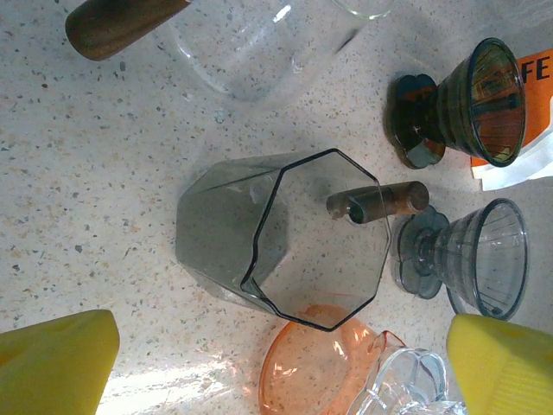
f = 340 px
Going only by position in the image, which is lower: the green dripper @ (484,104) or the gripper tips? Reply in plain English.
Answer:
The gripper tips are lower in the image.
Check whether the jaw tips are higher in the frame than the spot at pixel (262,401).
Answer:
Yes.
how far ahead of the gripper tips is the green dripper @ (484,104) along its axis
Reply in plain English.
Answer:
Projected onto the approach axis, the distance from the fingertips to the green dripper @ (484,104) comes to 26.6 centimeters.
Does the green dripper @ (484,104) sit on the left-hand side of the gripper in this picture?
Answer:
No
